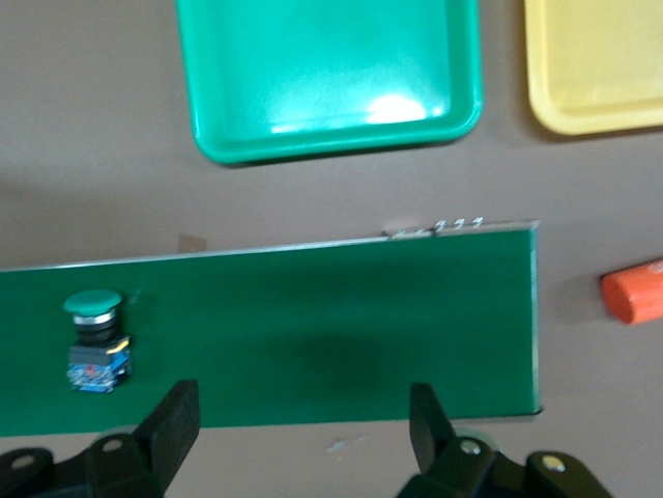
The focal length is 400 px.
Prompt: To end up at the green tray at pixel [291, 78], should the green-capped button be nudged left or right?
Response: Right.

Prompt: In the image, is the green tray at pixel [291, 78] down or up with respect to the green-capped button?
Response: Up.

